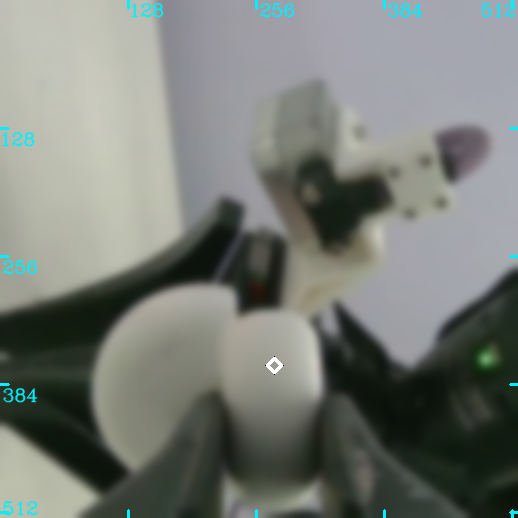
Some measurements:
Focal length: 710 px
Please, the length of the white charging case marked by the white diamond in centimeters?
My estimate is 3.9 cm.
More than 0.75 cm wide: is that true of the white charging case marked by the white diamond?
Yep
